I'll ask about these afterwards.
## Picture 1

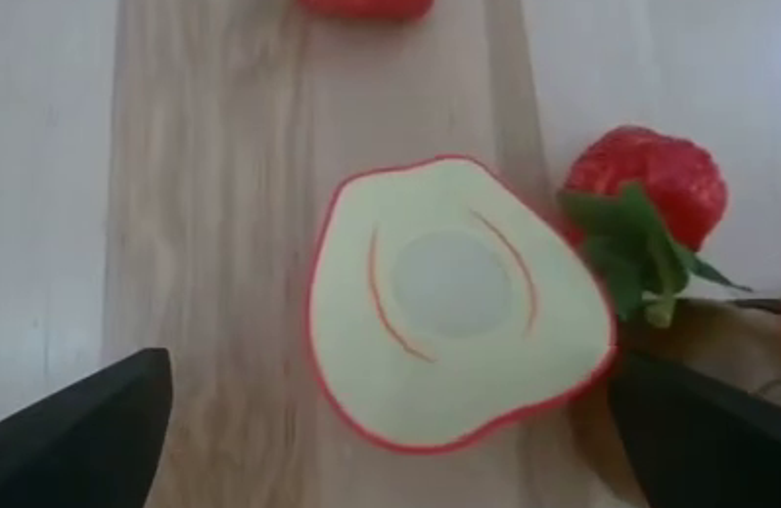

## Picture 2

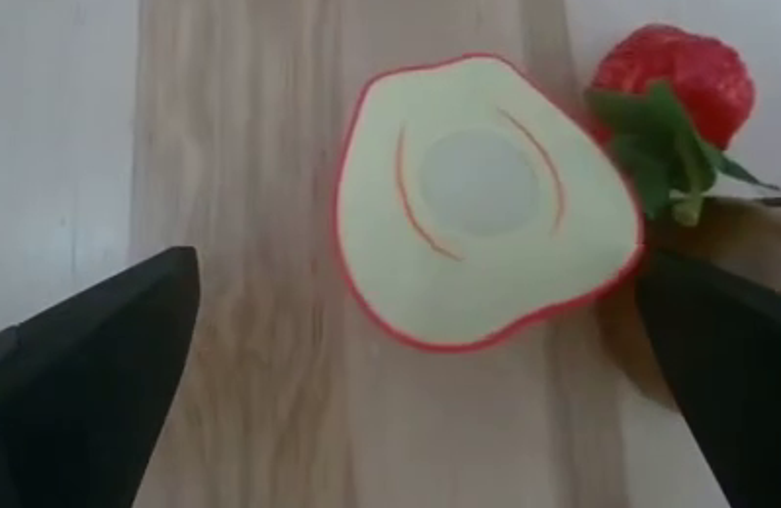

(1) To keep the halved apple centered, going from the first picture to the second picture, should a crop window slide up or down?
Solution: Up
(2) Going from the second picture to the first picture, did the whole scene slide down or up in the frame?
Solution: Down
